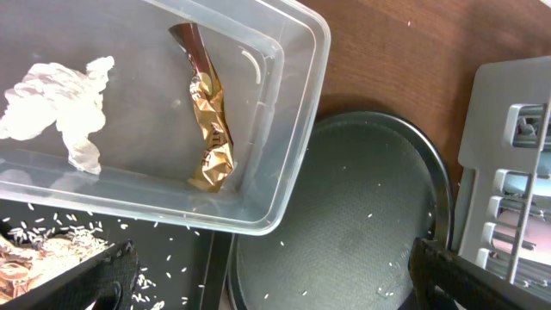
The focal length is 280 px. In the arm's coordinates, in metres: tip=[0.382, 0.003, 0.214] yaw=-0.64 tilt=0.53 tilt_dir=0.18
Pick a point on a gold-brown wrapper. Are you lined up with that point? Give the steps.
Gold-brown wrapper: pixel (215, 168)
Where the gripper would land: (201, 174)
Offset right in the picture ~ 0.013 m
Offset up in the picture ~ 0.006 m
Picture right, in the arm's axes = (cos(yaw), sin(yaw)) = (cos(-0.64), sin(-0.64)) = (0.802, -0.597)
Picture up, in the arm's axes = (-sin(yaw), cos(yaw)) = (0.597, 0.802)
Move = offset right * picture right + offset up * picture up = 0.013 * (0.802, -0.597) + 0.006 * (0.597, 0.802) = (0.014, -0.003) m
Target = tip + move = (0.382, 0.003) + (0.014, -0.003) = (0.396, 0.000) m
Distance to move = sqrt(0.014**2 + (-0.003)**2) = 0.014 m
Lined up (within 0.02 m)? 0.014 < 0.02, so yes
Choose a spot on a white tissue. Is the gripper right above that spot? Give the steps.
White tissue: pixel (56, 95)
Where the gripper would land: (201, 174)
Offset right in the picture ~ -0.110 m
Offset up in the picture ~ 0.069 m
Picture right, in the arm's axes = (cos(yaw), sin(yaw)) = (cos(-0.64), sin(-0.64)) = (0.802, -0.597)
Picture up, in the arm's axes = (-sin(yaw), cos(yaw)) = (0.597, 0.802)
Move = offset right * picture right + offset up * picture up = -0.110 * (0.802, -0.597) + 0.069 * (0.597, 0.802) = (-0.047, 0.121) m
Target = tip + move = (0.382, 0.003) + (-0.047, 0.121) = (0.335, 0.124) m
Distance to move = sqrt((-0.047)**2 + 0.121**2) = 0.130 m
Lined up (within 0.02 m)? 0.130 >= 0.02, so no
